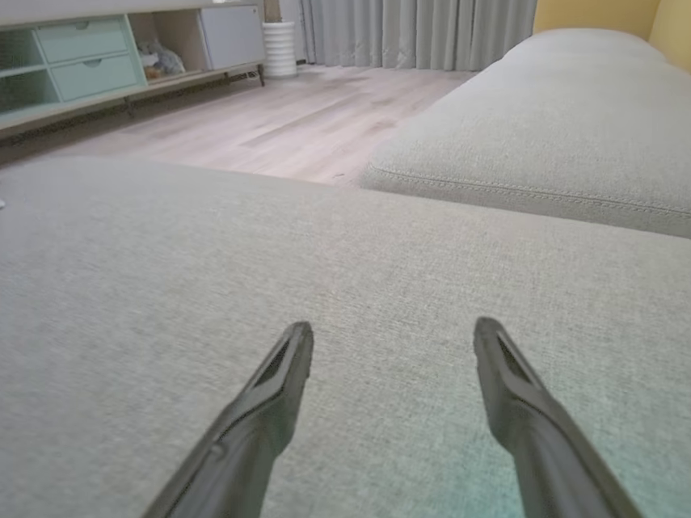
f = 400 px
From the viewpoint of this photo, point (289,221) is 27.7 centimeters away.
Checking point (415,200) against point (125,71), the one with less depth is point (415,200).
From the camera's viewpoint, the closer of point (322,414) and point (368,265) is point (322,414).
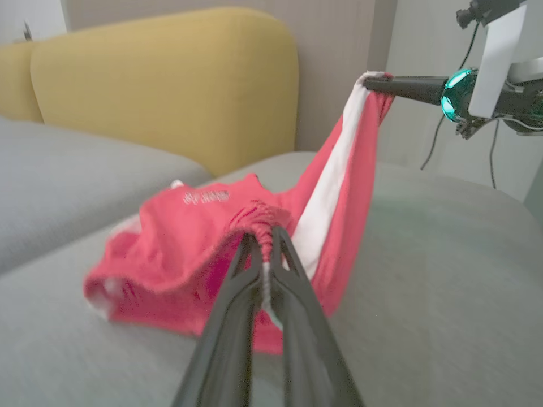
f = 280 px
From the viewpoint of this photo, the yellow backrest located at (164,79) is 71.3 centimeters away.
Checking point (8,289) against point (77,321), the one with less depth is point (77,321).
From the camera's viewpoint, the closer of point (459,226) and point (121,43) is point (459,226).
